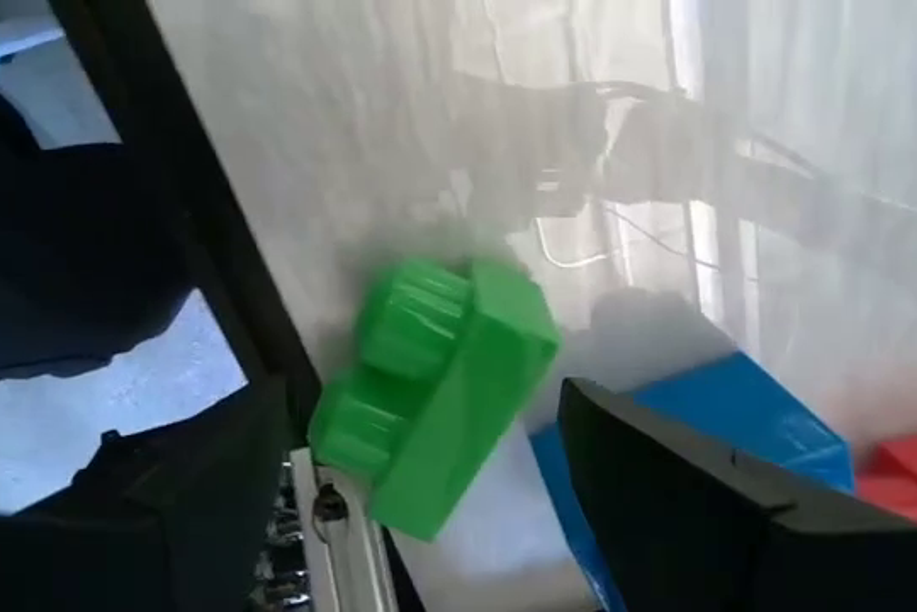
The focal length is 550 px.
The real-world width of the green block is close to 3.9 centimeters.
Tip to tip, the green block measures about 6.2 centimeters.
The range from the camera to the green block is 11.5 centimeters.
